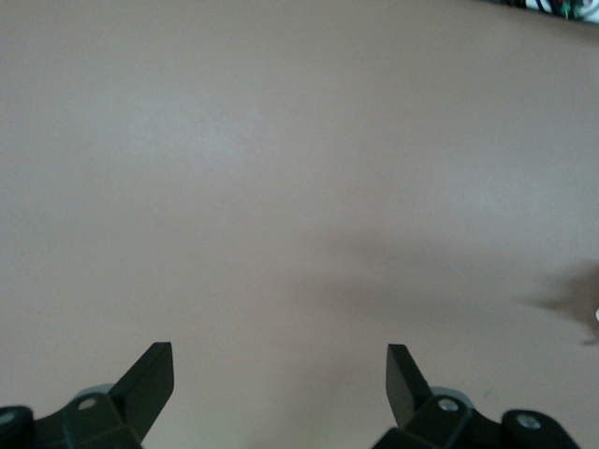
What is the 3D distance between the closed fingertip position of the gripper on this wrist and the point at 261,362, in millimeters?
555

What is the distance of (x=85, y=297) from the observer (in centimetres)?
66.4

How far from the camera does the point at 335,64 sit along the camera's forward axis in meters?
0.61

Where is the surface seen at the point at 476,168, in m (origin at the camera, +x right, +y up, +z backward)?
(0.308, 0.106, -0.638)

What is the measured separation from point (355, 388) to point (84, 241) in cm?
57.0

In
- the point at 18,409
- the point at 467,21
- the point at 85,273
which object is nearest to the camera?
the point at 18,409

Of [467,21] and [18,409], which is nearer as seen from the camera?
[18,409]

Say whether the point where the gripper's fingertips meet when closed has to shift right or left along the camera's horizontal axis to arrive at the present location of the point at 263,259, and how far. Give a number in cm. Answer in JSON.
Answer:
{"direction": "left", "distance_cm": 6.0}

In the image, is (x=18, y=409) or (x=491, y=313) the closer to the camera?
(x=18, y=409)

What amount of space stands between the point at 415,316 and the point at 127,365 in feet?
1.80

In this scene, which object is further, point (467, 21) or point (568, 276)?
point (568, 276)

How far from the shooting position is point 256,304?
0.67m

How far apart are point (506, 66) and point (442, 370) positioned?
1.835 feet

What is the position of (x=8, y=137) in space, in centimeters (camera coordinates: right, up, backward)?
(-51.1, 15.9, -62.6)

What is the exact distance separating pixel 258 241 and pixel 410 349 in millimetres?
348

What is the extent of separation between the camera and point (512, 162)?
63.7 centimetres

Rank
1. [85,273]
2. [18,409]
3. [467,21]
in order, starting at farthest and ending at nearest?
[85,273] > [467,21] > [18,409]

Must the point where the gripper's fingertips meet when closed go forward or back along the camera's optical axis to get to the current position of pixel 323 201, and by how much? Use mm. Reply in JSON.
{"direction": "forward", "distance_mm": 480}

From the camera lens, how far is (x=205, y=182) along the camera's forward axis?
63.9 cm

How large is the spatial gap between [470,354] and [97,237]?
0.72 metres

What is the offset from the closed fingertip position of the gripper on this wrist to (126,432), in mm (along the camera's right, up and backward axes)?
(-32, 13, 78)

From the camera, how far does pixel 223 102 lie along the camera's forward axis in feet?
2.04

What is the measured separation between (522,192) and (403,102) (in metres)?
0.27

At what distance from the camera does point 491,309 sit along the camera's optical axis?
0.67 meters

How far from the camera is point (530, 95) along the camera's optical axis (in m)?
0.62

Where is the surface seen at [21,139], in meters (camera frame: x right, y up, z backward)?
(-0.491, 0.155, -0.627)

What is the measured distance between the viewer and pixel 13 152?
2.065 feet
